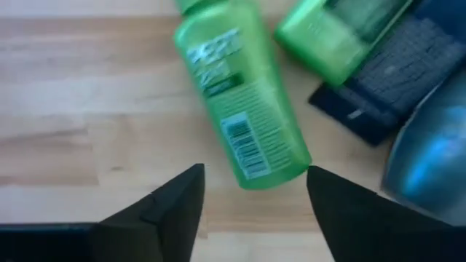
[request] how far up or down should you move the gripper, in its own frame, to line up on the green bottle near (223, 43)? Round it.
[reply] 6 cm up
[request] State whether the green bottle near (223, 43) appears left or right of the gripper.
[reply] Left
